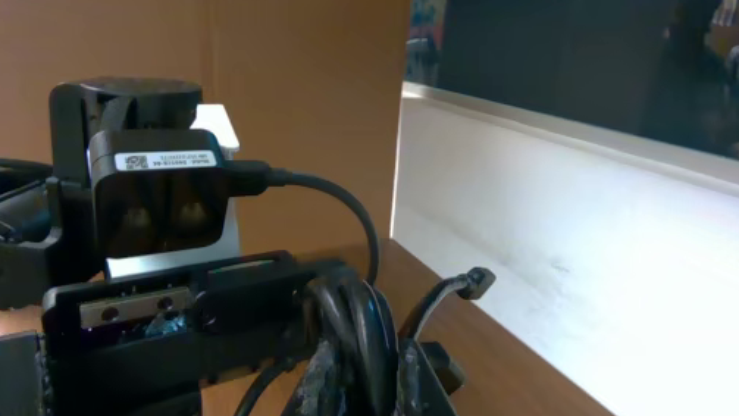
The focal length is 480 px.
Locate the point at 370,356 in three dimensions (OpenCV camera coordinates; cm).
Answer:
(0.0, 2.6, 8.6)

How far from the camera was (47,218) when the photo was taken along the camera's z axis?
0.259 metres

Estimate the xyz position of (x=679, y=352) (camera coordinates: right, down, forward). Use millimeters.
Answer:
(393, 182, 593)

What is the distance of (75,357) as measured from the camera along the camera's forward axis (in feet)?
0.618

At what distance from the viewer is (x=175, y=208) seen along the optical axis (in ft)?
0.579

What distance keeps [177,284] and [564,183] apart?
648 mm

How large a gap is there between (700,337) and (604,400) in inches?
7.73

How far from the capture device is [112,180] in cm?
16.0

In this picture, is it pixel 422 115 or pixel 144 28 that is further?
pixel 422 115

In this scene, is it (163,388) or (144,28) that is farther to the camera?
(144,28)

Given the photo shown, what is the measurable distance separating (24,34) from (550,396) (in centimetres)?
96.9

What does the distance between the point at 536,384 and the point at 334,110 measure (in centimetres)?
64.5

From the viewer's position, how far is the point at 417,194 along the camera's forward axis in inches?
43.03

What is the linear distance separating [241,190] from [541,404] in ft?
2.216

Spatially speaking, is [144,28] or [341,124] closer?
[144,28]

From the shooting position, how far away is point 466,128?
0.914 m

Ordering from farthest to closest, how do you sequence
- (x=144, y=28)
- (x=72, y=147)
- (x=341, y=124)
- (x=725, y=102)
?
(x=341, y=124) → (x=144, y=28) → (x=725, y=102) → (x=72, y=147)

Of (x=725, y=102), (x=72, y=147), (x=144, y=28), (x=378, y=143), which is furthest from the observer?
(x=378, y=143)

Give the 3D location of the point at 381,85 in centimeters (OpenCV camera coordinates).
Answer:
(2.7, -26.8, 104.0)

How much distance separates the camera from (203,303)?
0.196m

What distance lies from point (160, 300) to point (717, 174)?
0.607 m

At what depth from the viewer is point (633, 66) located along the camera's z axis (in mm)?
684

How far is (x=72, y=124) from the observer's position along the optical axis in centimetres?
23.7
